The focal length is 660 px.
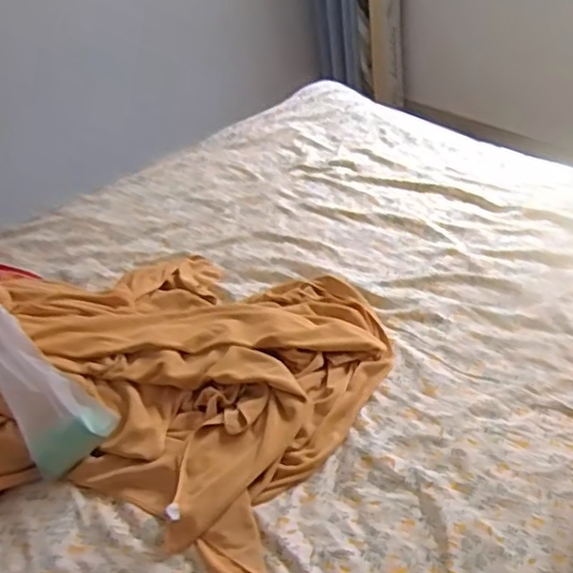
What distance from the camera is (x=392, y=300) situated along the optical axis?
1329 millimetres

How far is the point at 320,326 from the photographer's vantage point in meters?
1.24

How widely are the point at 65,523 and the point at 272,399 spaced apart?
0.37 metres

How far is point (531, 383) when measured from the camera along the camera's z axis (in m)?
1.09

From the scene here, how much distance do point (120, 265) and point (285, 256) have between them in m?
0.35

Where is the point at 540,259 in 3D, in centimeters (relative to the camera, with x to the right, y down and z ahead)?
(53.5, -5.4, 135.9)

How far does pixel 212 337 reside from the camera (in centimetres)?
123.1

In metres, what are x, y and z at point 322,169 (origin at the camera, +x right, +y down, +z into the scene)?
(0.102, -0.278, 1.754)

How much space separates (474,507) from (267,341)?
46.9 cm

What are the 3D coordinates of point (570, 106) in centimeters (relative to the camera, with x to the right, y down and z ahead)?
(110.7, -68.1, 258.9)

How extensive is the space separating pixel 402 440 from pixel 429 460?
0.217 ft

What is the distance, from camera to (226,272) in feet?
4.95

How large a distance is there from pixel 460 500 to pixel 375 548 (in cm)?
14.9

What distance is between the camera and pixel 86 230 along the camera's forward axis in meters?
1.64

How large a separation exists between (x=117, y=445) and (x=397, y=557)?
1.602ft

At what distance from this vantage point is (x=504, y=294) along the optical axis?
130.9 centimetres

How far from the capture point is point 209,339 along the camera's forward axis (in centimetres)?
122.3

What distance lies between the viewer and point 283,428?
3.531 feet
